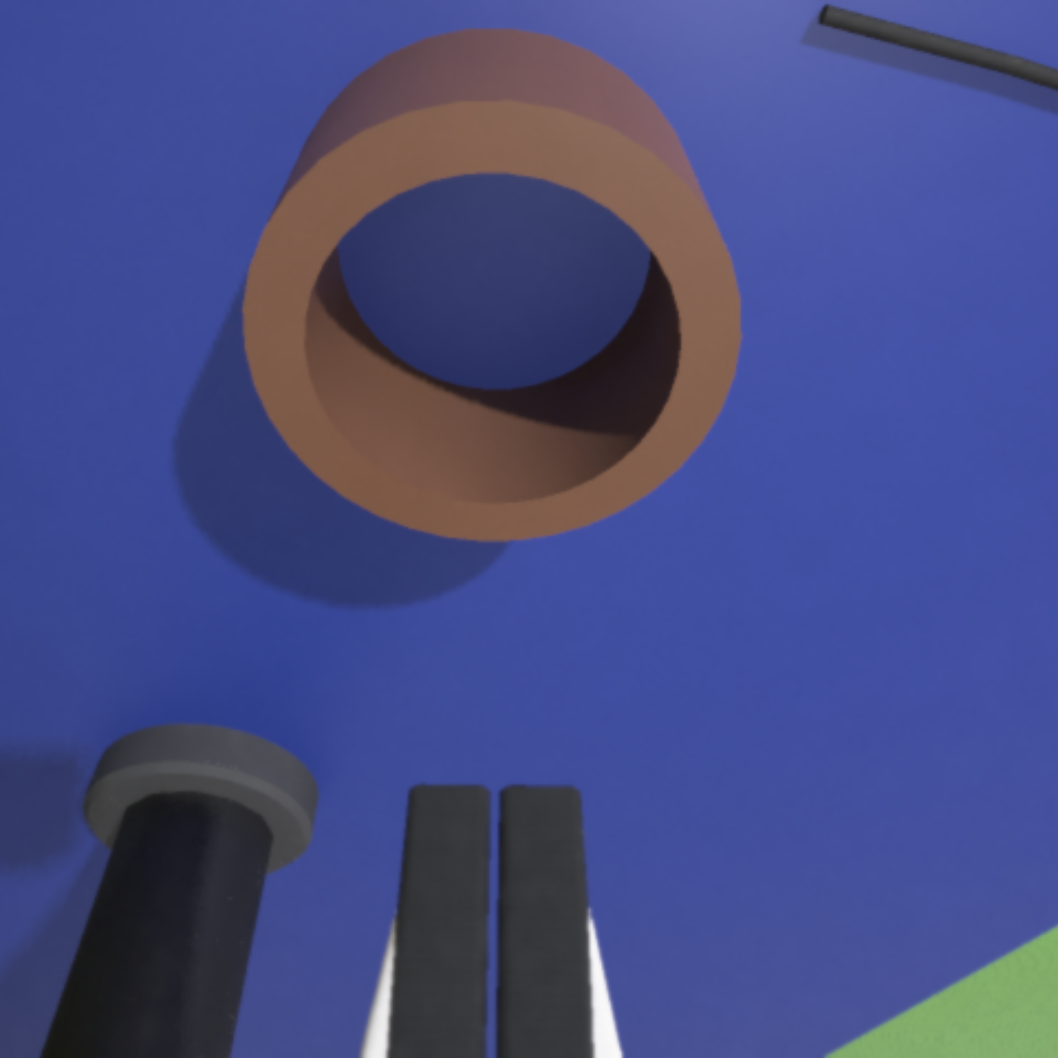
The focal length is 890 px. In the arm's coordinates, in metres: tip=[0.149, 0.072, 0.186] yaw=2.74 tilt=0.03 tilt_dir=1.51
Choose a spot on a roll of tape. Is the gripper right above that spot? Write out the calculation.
Roll of tape: at (494, 435)
Where the gripper would land: (498, 264)
Gap right in the image ≈ -0.001 m
Gap up in the image ≈ -0.036 m
Image right, in the arm's axes = (cos(yaw), sin(yaw)) = (cos(2.74), sin(2.74)) = (-0.920, 0.391)
Image up, in the arm's axes = (-sin(yaw), cos(yaw)) = (-0.391, -0.920)
Move = gap right × image right + gap up × image up = -0.001 × (-0.920, 0.391) + (-0.036) × (-0.391, -0.920) = (0.015, 0.033) m
Target = tip + move = (0.149, 0.072) + (0.015, 0.033) = (0.164, 0.105) m
Distance to move = √(0.015² + 0.033²) = 0.036 m
Lined up (within 0.02 m)? 0.036 ≥ 0.02, so no
